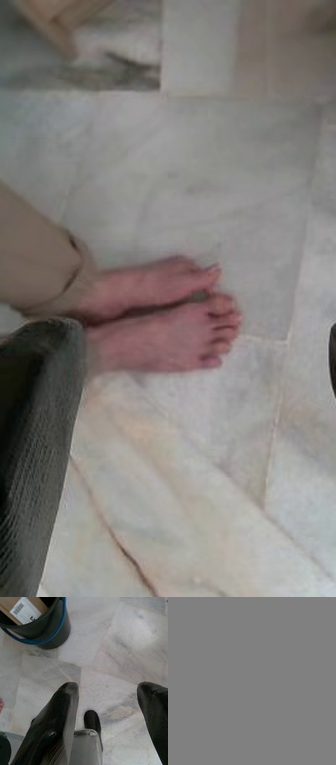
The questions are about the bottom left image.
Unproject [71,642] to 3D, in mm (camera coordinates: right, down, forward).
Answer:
(-65, -199, 738)

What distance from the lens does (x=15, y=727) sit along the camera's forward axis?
714 mm

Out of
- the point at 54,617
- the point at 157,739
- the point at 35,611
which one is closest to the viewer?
the point at 157,739

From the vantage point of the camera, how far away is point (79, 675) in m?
0.704

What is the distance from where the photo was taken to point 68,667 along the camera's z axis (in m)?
0.718

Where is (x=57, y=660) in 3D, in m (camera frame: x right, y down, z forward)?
(-0.137, -0.104, 0.731)

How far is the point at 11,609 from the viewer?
1.862 feet

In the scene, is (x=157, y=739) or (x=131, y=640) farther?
(x=131, y=640)

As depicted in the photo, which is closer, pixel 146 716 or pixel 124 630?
pixel 146 716

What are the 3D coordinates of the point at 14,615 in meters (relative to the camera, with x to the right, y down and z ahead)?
(-0.282, -0.267, 0.580)

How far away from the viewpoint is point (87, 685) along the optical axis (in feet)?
2.274

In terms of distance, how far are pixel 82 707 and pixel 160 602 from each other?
2.175ft

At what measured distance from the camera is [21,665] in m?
0.756

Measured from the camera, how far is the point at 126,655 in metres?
0.695

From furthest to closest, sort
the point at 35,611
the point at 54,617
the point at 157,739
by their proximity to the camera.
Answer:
the point at 35,611
the point at 54,617
the point at 157,739

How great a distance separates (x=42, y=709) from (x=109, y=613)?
2.566 ft

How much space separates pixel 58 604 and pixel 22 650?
1.296 feet

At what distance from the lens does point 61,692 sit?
0.240 feet

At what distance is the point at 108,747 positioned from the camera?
64.7 centimetres

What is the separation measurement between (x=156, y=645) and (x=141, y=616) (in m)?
0.172

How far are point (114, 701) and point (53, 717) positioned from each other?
63.2 centimetres

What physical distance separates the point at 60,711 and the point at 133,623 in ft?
2.524

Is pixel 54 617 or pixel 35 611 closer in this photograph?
pixel 54 617
